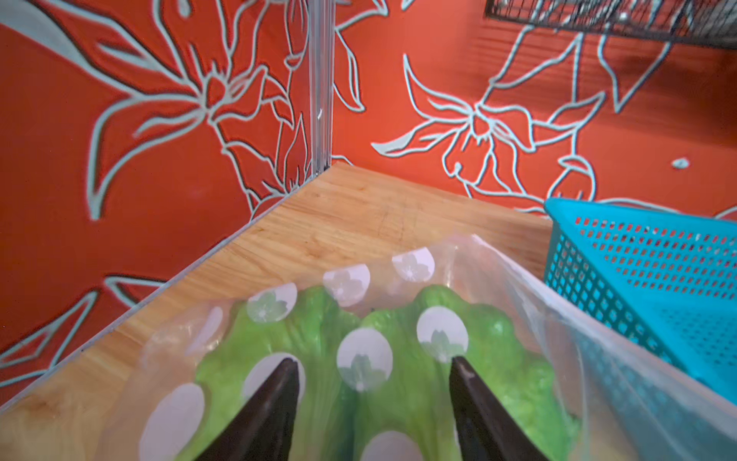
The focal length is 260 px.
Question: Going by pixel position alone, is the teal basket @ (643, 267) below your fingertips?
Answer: No.

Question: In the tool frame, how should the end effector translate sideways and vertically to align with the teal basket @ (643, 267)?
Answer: 33.7 cm to the right, 10.4 cm down.

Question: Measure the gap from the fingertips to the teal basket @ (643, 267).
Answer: 40.6 cm.

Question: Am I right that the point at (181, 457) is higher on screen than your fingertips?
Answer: No.

